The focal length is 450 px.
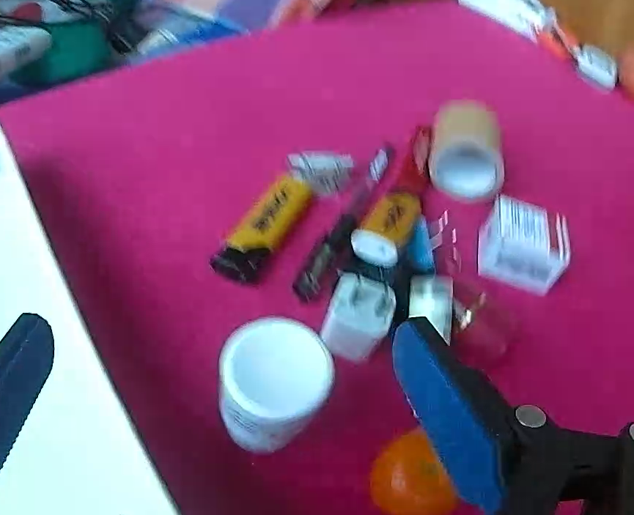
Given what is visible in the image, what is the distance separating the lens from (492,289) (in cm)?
25.0

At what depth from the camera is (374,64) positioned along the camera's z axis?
402 mm

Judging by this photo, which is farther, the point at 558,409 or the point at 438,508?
the point at 558,409

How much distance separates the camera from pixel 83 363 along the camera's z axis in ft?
0.587

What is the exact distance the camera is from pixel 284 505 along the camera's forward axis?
0.164 m

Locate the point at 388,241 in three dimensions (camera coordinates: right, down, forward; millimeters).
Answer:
(34, -7, 214)

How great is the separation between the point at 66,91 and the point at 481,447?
37.6 centimetres

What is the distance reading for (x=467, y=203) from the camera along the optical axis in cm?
29.4

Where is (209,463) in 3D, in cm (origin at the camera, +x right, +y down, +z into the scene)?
(-4.0, 8.5, 16.8)

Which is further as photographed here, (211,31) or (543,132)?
(211,31)

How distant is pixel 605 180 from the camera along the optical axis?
0.343m

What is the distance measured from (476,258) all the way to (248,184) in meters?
0.147

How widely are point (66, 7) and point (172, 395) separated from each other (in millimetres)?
644

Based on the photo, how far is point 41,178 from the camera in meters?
0.248

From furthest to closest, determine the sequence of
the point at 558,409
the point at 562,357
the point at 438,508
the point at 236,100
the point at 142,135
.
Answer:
1. the point at 236,100
2. the point at 142,135
3. the point at 562,357
4. the point at 558,409
5. the point at 438,508

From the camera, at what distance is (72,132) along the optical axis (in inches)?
11.07

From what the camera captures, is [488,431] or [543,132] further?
[543,132]

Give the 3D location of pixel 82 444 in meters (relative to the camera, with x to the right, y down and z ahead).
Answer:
(-0.091, 0.081, 0.157)

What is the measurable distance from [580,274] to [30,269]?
0.335 metres

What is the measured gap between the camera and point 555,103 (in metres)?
0.418

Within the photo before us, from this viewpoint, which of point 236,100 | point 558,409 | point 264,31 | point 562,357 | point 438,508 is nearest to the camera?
point 438,508

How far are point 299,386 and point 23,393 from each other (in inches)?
3.25

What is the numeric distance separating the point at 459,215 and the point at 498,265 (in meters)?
0.049
